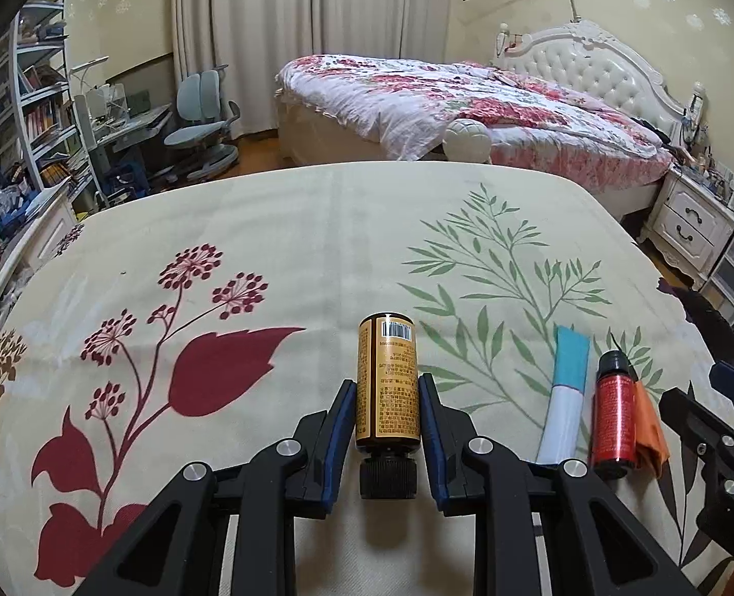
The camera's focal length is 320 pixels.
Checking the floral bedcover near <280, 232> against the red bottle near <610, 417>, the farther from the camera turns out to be the floral bedcover.
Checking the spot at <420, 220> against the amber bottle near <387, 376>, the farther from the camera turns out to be the spot at <420, 220>.
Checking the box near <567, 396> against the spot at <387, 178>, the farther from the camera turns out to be the spot at <387, 178>.
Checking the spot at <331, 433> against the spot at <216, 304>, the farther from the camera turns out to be the spot at <216, 304>.
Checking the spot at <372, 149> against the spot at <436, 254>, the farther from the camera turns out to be the spot at <372, 149>.
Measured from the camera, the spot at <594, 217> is 287 mm away.
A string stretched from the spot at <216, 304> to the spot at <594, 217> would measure 388 mm.
